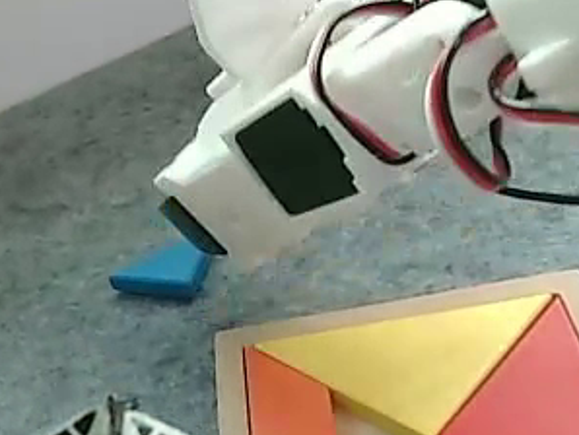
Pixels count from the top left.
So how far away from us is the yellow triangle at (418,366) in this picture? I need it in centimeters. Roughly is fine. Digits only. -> 27
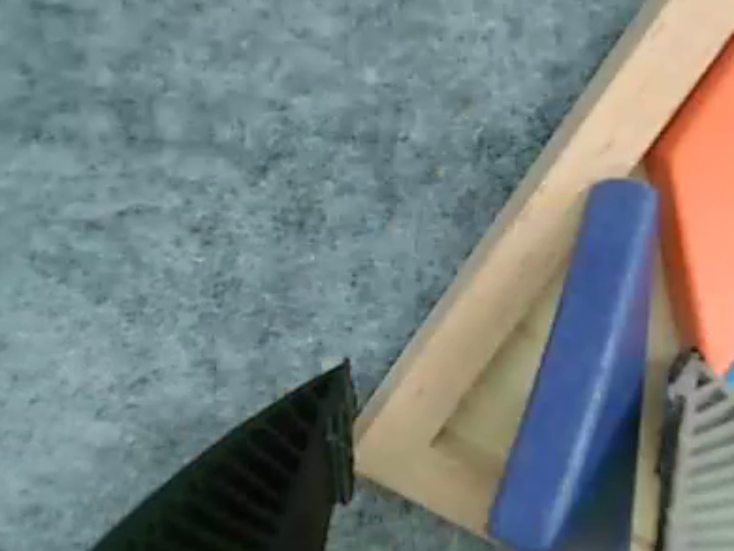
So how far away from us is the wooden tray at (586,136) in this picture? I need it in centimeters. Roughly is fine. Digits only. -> 11
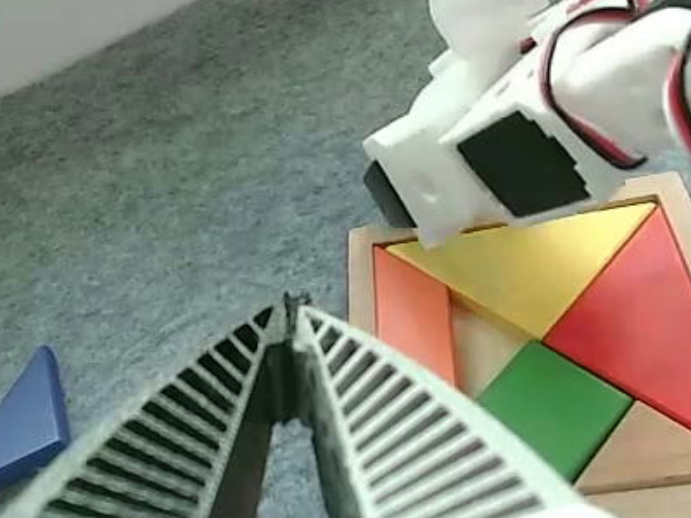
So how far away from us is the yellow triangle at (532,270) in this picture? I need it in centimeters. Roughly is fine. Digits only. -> 26
